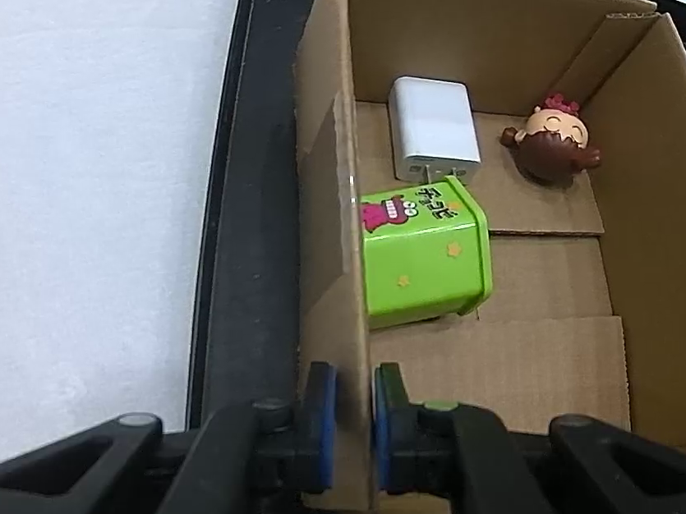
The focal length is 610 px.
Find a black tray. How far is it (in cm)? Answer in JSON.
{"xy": [232, 177], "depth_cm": 27.4}
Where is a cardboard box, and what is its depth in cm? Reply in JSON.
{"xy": [676, 210], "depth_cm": 24.2}
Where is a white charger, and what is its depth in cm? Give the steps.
Location: (435, 126)
Edge pixels: (390, 131), (475, 122)
Apparent size = sqrt((475 - 390)^2 + (131 - 122)^2) = 85 px
Actual size: about 4.1 cm
Distance = focal length * actual size / apparent size = 610 * 4.1 / 85 = 29.4 cm
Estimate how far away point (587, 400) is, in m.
0.256
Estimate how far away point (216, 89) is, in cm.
29.2
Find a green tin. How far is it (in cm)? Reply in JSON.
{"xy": [423, 251], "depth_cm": 21.7}
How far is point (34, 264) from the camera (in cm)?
24.0
